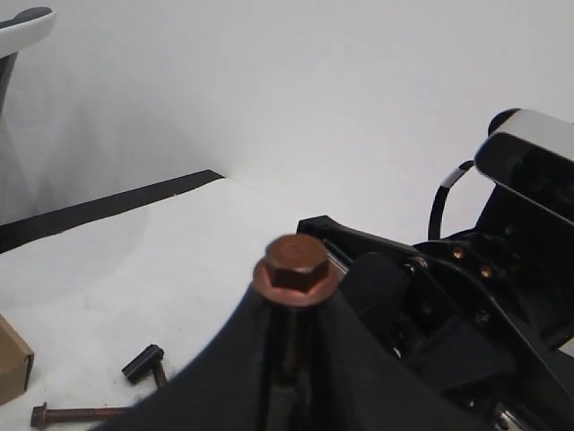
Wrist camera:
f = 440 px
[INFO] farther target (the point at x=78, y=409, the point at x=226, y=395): The point at x=78, y=409.
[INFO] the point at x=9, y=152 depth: 118.9 cm.
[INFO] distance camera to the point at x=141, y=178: 102.0 cm.
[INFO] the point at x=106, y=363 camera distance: 42.0 cm.
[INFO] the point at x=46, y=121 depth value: 109.7 cm.
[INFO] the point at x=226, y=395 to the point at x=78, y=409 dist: 36.3 cm.
